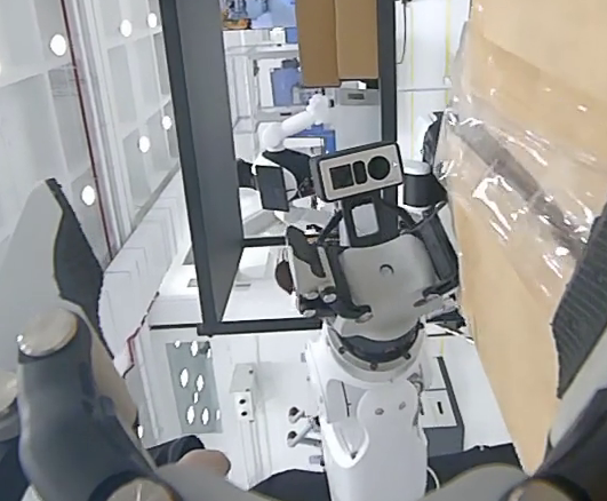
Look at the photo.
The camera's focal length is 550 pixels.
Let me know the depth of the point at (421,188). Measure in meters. 0.39 m
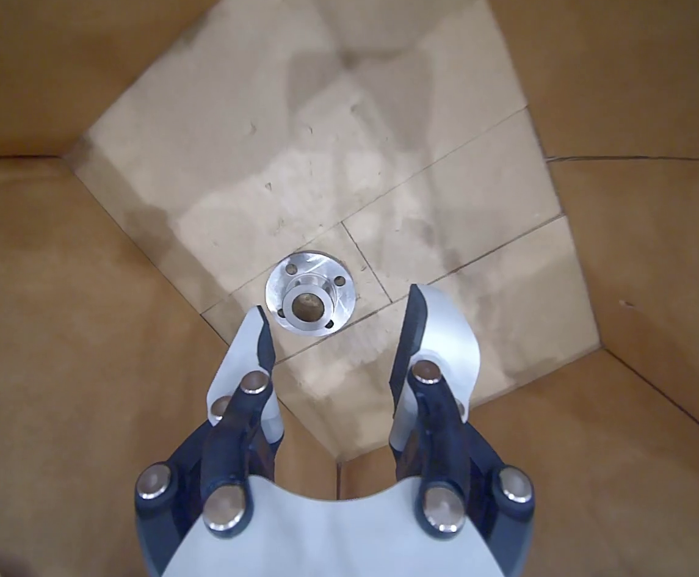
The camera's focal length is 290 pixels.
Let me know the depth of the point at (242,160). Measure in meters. 0.17 m
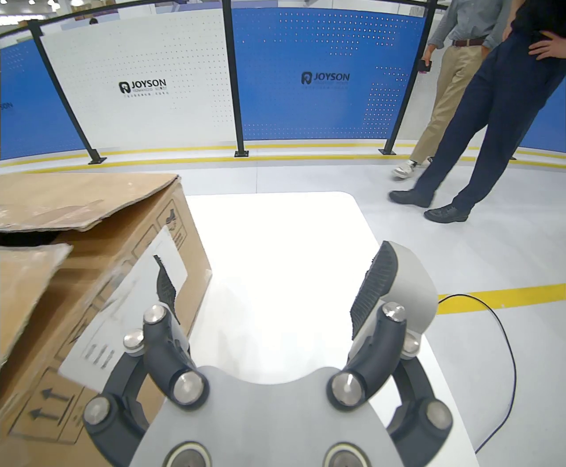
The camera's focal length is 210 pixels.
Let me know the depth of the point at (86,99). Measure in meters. 1.64 m
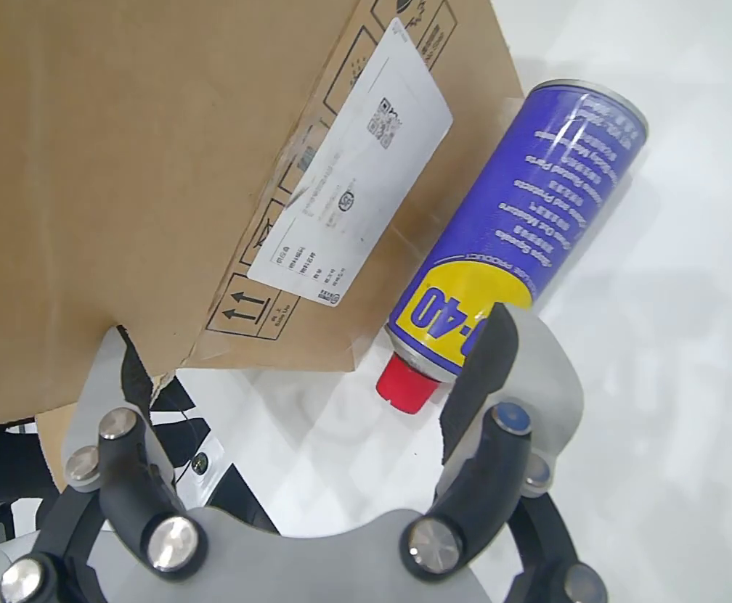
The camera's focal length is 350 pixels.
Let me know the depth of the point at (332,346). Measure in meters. 0.26 m
